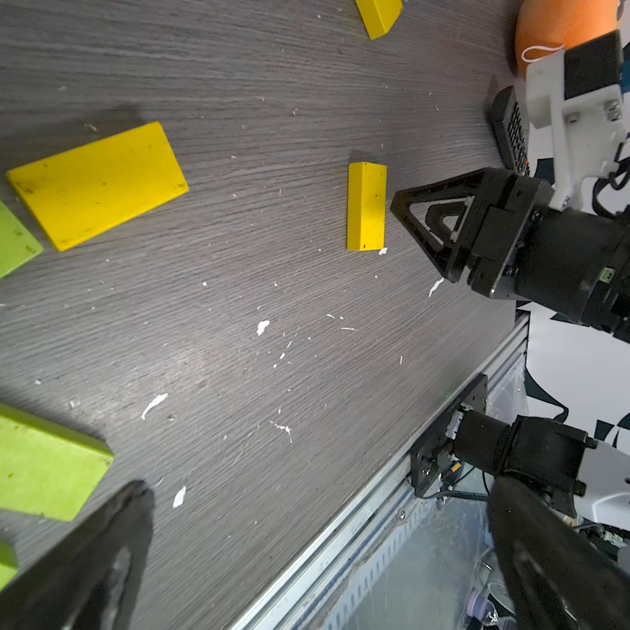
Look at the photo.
gripper advance to level with the small yellow block at [377, 27]: 0.245 meters
required lateral move for the small yellow block at [377, 27]: right
Fingers up or down in cam image for the small yellow block at [377, 27]: up
